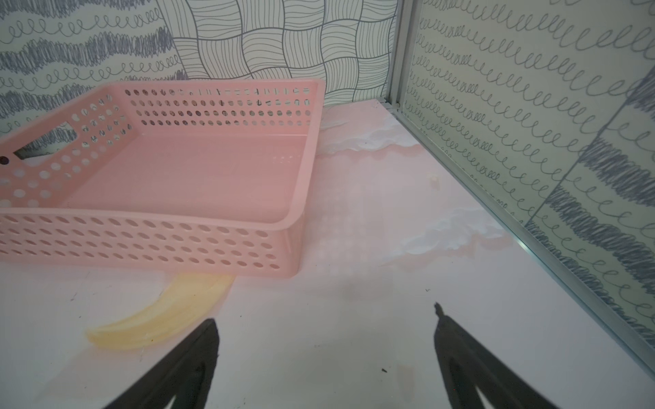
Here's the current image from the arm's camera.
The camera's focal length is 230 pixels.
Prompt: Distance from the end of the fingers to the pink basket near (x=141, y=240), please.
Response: 7.3 inches

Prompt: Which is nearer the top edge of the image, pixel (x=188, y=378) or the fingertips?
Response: the fingertips

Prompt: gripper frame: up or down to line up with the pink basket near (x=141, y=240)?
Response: down

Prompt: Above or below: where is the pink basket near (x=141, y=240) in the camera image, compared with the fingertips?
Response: above

